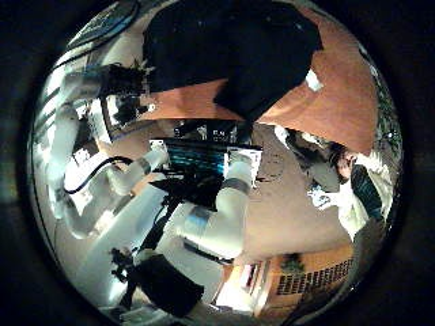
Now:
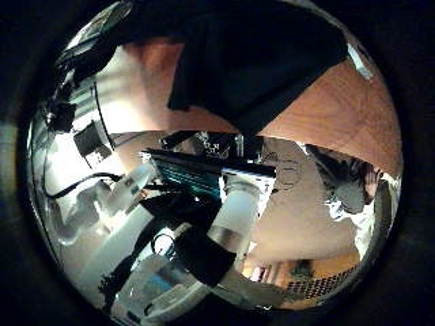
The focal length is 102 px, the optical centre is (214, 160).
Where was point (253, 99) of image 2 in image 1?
[250, 104]
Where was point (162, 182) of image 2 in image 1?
[168, 167]
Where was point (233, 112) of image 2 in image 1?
[240, 109]
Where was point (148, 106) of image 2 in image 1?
[181, 100]
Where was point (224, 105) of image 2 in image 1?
[237, 105]
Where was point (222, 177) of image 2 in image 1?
[227, 152]
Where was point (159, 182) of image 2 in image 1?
[166, 167]
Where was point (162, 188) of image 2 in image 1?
[168, 171]
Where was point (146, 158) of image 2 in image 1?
[157, 144]
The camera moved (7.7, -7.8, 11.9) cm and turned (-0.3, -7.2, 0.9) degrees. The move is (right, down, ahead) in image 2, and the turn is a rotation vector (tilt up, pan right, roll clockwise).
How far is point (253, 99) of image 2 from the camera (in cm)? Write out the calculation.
Match in image 1: (250, 104)
Lens distortion: too large to triangulate
Estimated depth ≈ 10.5 cm
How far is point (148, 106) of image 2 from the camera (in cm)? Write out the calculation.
Match in image 1: (181, 100)
Lens distortion: too large to triangulate
Estimated depth ≈ 19.6 cm
